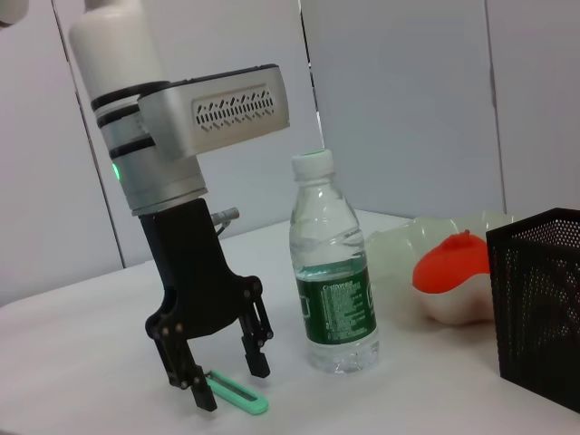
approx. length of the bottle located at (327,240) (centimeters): 17.6
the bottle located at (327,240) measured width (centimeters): 5.7
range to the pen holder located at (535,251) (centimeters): 33.9
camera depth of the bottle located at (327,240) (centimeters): 41.5
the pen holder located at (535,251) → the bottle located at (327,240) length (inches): 5.7
